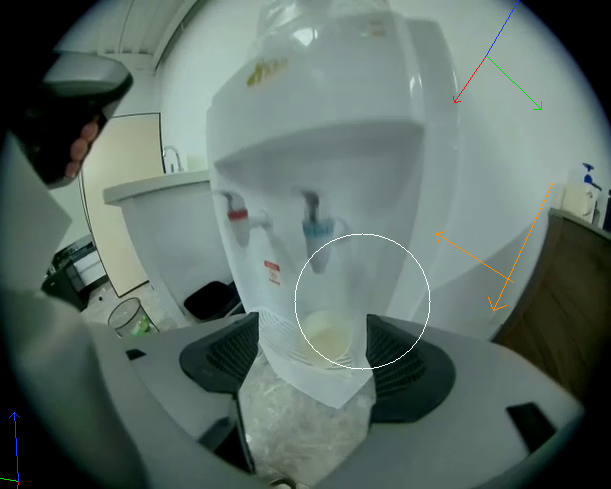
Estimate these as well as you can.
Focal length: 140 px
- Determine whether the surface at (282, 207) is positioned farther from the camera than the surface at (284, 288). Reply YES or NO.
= NO.
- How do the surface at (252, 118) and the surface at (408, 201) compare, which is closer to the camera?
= surface at (408, 201)
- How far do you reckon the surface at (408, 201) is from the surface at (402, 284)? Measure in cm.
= 7.9
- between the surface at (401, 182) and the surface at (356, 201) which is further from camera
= surface at (356, 201)
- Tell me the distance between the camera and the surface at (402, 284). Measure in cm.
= 12.6
